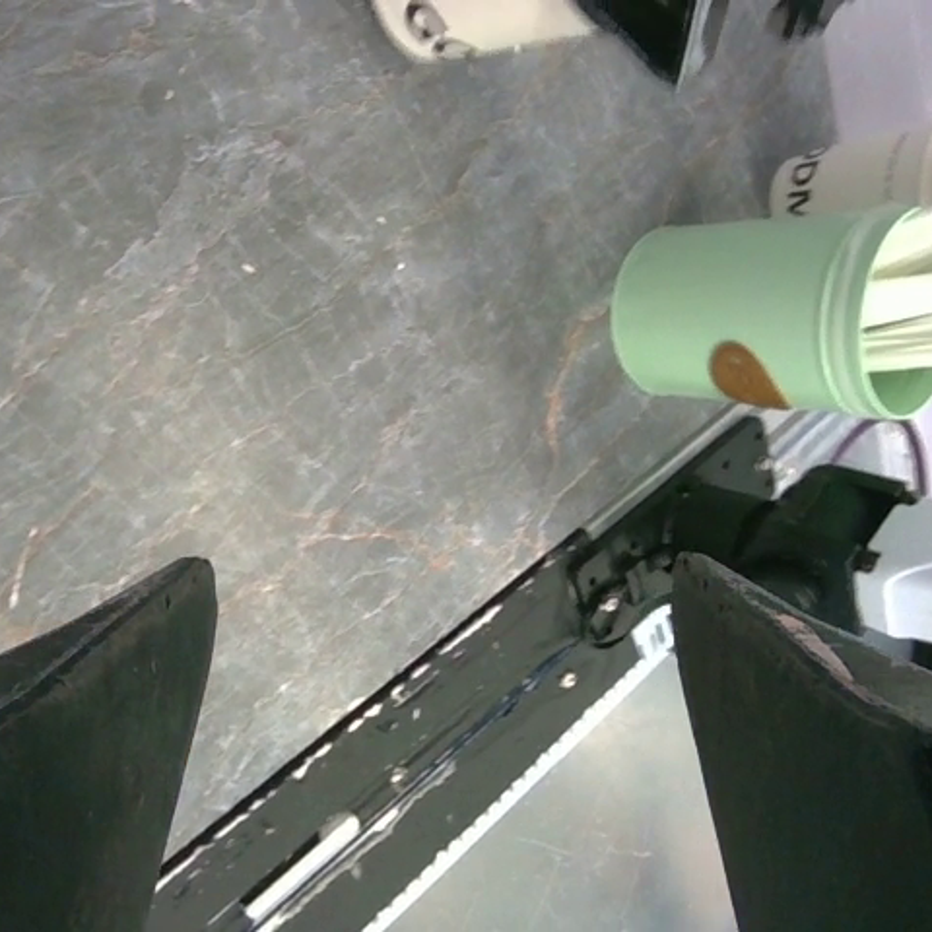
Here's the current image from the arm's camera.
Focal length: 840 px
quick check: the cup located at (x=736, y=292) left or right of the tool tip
Should be right.
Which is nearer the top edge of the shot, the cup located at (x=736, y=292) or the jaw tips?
The cup located at (x=736, y=292) is nearer the top of the shot than the jaw tips.
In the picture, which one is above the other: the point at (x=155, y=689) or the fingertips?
In the picture, the fingertips are above the point at (x=155, y=689).
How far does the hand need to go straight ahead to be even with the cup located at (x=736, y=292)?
About 26.8 cm, forward only.
